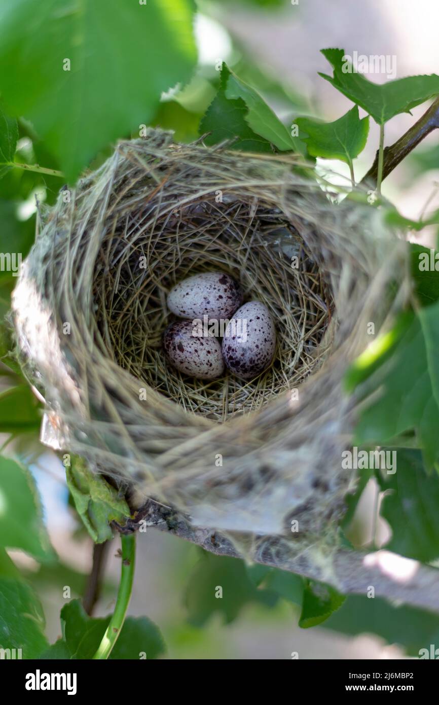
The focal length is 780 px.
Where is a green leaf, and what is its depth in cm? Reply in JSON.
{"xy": [94, 631], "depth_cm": 22.6}
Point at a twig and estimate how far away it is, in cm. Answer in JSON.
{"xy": [95, 576], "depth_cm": 25.8}
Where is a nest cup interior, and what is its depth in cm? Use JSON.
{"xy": [197, 249], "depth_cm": 24.2}
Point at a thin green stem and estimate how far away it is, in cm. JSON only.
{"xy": [120, 600], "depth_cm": 20.6}
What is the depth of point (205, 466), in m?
0.18
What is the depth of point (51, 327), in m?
0.19
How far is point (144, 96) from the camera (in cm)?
15.7
